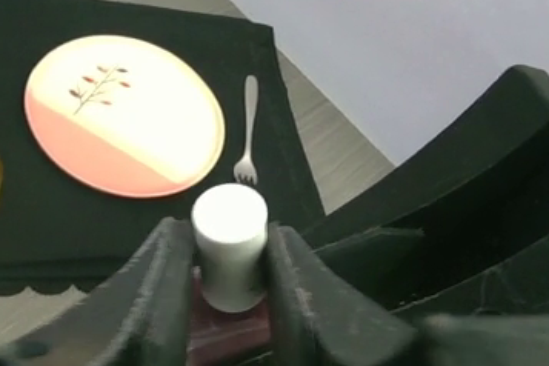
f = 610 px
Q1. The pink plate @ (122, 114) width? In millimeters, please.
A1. roughly 208mm

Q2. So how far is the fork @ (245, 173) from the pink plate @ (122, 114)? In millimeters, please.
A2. roughly 144mm

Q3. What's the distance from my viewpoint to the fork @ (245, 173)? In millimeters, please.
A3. roughly 654mm

